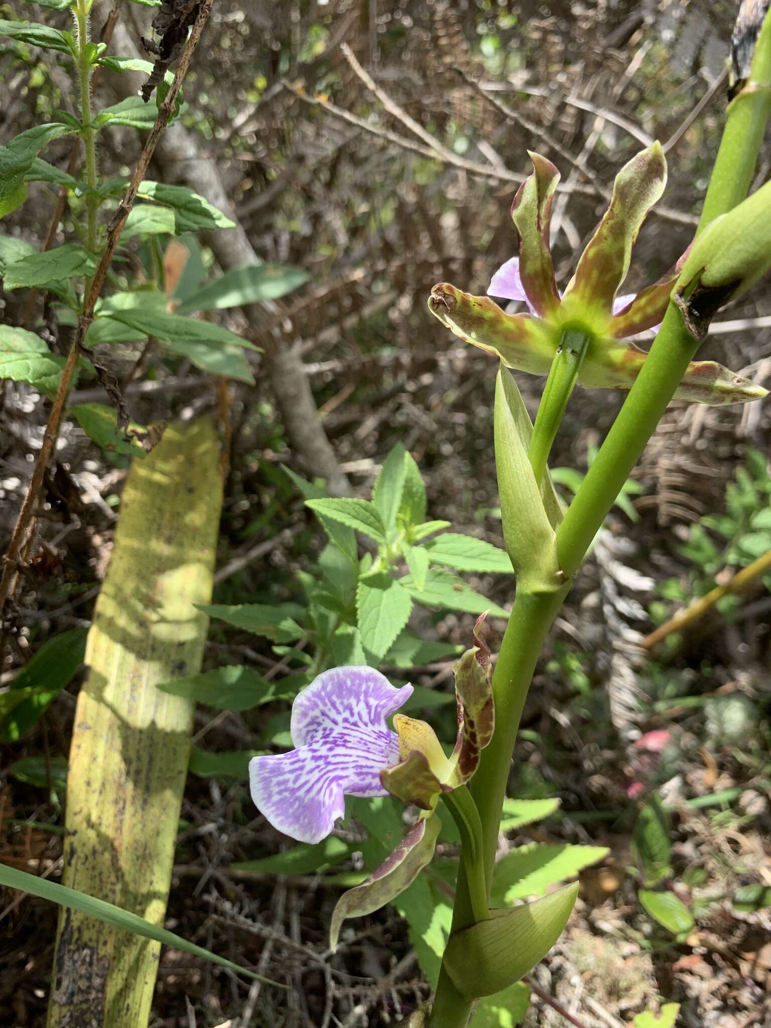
Query: Sanity check: how long is the brown mottled petal at pixel (619, 231) really (mm)?
Result: The longest measurement of the brown mottled petal at pixel (619, 231) is around 37 mm.
Query: For a two-finger grasp, how wide is the orchid flower at pixel (372, 767) (mm)?
Result: The estimated width of the orchid flower at pixel (372, 767) is 52 mm.
Query: Say the depth of the brown mottled petal at pixel (619, 231). I need it in mm.
Result: Along the camera's viewing axis, the brown mottled petal at pixel (619, 231) is 195 mm out.
Query: Please estimate how far the brown mottled petal at pixel (619, 231) lies from the orchid flower at pixel (372, 767). I need it in mm.
Result: As the crow flies, the brown mottled petal at pixel (619, 231) to the orchid flower at pixel (372, 767) is 121 mm.
